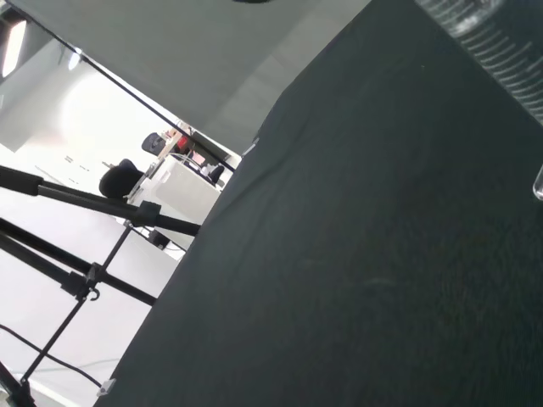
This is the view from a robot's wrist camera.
Going by depth from the camera, is the point seen at <496, 47> the nearer one relative to the spot at pixel <337, 272>?

Yes.

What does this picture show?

It shows a tilted close view over a dark surface, with black poles and a bright room in the background.

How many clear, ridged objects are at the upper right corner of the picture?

One

I want to know how far the spot at pixel <141, 16> is from the spot at pixel <405, 293>. Give it in centimetres.

approx 198.6 centimeters

I'd like the distance from the camera to the spot at pixel <388, 203>. Give it in centimetres.

About 29.1 centimeters.

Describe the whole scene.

A tilted view shows a large dark surface, with part of a clear, ridged object at the upper right. Beyond its edge, black stand legs or poles stand in front of a bright white room. Farther back there are black chairs, a white desk-like surface and some clutter, with a grey panel across the top.

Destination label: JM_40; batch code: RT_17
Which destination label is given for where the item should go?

The destination label is JM_40.

